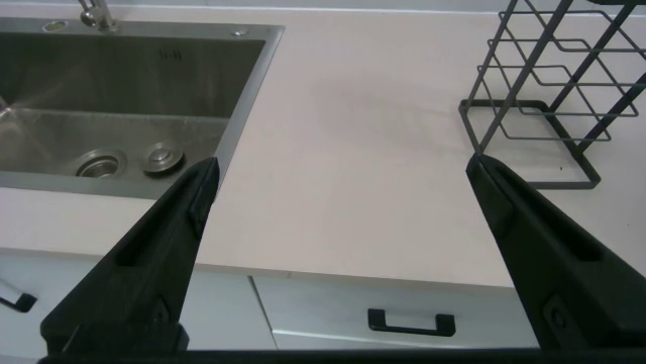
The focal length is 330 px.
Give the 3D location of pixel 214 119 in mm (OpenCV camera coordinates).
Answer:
(-220, -139, 676)

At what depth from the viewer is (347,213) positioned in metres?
0.337

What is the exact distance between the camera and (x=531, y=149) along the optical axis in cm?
40.3

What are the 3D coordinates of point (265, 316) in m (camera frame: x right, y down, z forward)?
(-0.072, 0.167, 0.426)

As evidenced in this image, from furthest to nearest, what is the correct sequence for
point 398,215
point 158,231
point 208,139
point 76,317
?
1. point 208,139
2. point 398,215
3. point 158,231
4. point 76,317

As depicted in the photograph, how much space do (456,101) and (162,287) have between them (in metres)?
0.472

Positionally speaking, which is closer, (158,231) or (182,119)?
(158,231)

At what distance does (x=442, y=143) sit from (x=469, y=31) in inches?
13.14

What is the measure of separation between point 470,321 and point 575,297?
35.4 cm

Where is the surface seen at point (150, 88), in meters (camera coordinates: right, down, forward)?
(-0.338, -0.196, 0.648)

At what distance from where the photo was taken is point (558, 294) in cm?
8.0

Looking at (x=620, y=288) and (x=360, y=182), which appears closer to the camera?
(x=620, y=288)

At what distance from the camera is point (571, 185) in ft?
1.178

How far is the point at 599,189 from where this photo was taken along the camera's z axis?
1.193ft

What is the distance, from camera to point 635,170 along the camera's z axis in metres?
0.385

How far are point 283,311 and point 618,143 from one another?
473 mm

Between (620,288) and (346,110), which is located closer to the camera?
(620,288)

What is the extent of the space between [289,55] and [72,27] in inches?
16.43

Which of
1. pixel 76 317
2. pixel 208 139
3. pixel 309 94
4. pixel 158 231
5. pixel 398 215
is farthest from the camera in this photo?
pixel 208 139

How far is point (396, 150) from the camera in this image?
0.398 m

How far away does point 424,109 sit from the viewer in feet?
1.475

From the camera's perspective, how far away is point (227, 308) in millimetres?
404

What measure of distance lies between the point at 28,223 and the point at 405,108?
44.8 cm
